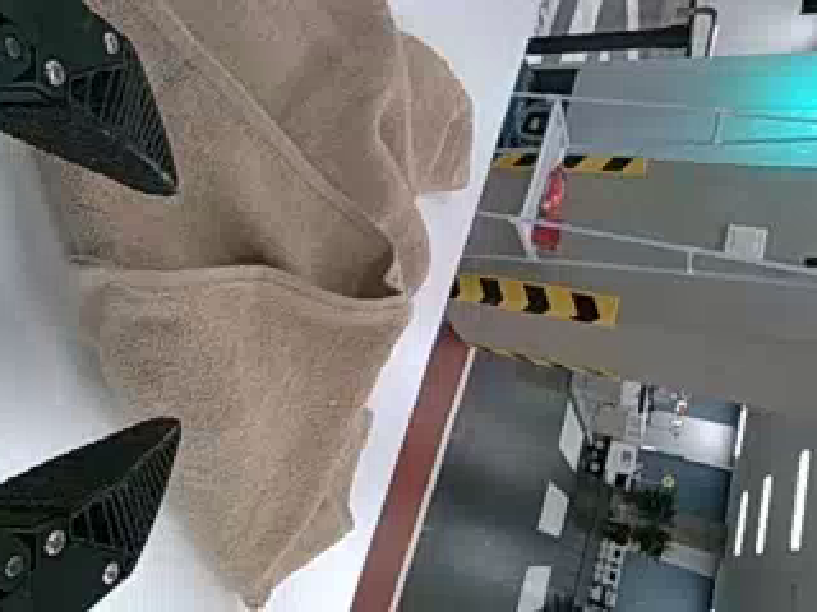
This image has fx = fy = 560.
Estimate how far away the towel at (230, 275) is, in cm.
30.0
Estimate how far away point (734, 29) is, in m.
8.058
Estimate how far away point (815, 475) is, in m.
6.614
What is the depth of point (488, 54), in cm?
57.8
